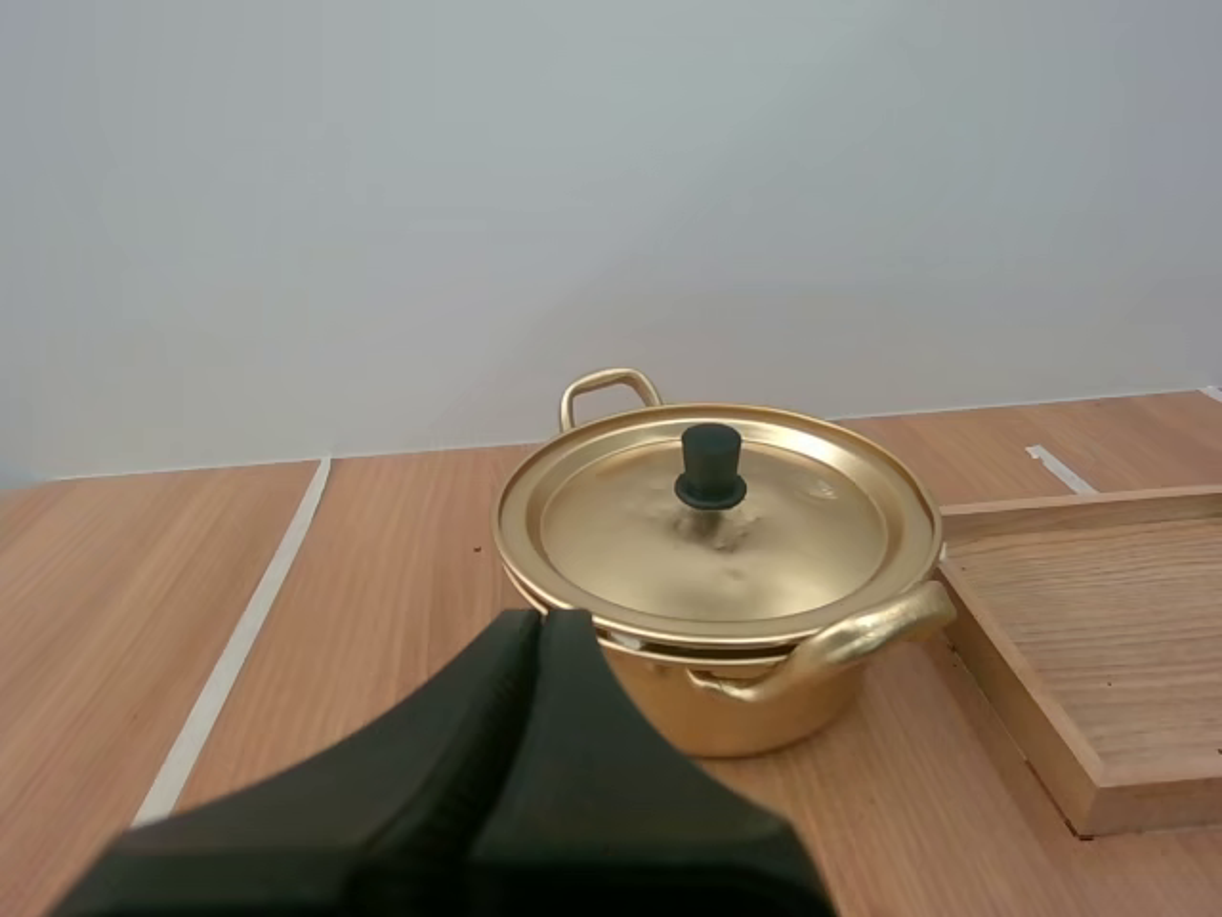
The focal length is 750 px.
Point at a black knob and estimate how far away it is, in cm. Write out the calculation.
Position in the image: (711, 465)
Edges: (710, 423), (710, 511)
Apparent span = 511 - 423 = 88 px
Actual span ≈ 3.3 cm
Depth = focal length × actual span / apparent span = 750 × 3.3 / 88 = 28.1 cm
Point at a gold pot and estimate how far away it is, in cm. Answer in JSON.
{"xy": [736, 575], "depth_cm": 25.0}
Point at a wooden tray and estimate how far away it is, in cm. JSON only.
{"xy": [1070, 612], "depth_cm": 31.9}
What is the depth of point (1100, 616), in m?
0.317
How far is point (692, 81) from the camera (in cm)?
39.7
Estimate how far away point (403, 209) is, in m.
0.417
